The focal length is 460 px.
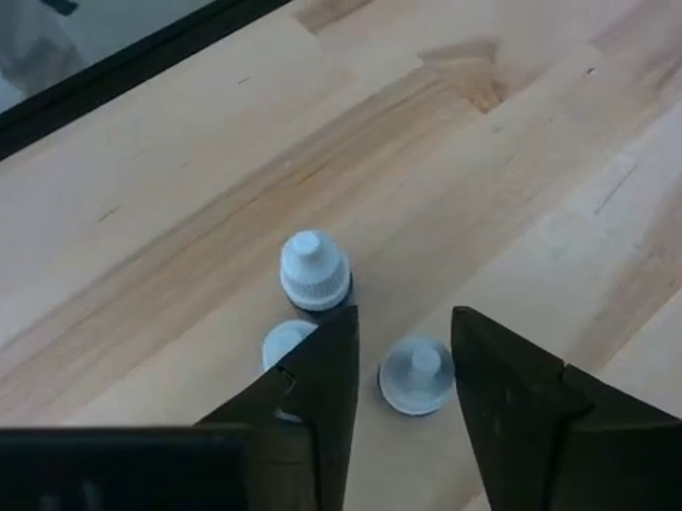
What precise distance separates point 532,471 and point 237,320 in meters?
0.101

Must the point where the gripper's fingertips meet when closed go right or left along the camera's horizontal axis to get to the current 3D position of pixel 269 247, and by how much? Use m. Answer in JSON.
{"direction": "left", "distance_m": 0.041}

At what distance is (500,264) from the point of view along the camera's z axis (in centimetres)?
14.9

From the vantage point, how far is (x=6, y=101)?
184mm

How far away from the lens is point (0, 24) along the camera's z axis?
0.658 ft

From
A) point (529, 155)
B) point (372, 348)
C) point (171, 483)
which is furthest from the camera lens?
point (529, 155)

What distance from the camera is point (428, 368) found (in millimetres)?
115

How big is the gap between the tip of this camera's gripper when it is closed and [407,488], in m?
0.048

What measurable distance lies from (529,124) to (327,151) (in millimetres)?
77

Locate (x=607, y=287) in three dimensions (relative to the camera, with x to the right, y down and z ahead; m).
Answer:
(0.086, 0.010, 0.144)

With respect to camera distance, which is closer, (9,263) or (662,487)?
(662,487)

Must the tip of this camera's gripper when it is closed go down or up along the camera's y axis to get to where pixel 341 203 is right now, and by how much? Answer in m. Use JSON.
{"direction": "up", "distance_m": 0.036}

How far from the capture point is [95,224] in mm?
162

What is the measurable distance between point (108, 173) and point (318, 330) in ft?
0.389

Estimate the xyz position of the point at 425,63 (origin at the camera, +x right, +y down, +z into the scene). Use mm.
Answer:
(34, -78, 184)

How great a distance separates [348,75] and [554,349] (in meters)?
0.126

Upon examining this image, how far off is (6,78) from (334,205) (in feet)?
0.468

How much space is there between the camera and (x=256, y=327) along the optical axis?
14.5 centimetres

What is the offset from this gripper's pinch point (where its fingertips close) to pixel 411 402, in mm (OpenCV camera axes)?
(2, 20, 13)

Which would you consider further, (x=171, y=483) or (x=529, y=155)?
(x=529, y=155)

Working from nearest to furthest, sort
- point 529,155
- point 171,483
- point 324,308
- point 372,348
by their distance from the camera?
1. point 171,483
2. point 324,308
3. point 372,348
4. point 529,155

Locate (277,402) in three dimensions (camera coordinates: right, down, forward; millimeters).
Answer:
(-9, 20, 65)

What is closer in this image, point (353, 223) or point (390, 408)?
point (390, 408)

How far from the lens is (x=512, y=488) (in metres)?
0.074

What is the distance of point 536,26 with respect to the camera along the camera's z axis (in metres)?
0.190

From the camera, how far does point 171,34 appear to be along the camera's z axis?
0.641 ft
